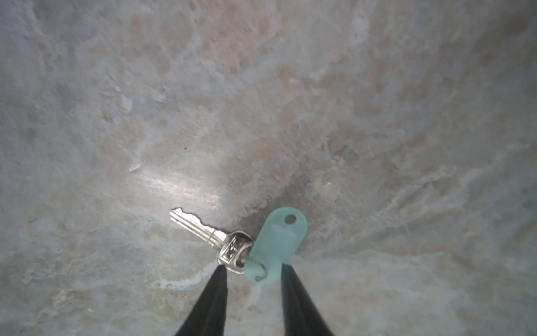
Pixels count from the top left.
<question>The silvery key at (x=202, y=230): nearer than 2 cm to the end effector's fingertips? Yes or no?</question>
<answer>No</answer>
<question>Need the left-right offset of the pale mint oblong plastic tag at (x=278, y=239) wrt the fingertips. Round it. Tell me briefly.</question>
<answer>1 cm to the right.</answer>
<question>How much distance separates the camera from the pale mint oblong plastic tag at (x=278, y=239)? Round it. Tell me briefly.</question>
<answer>Somewhere near 10 cm.</answer>
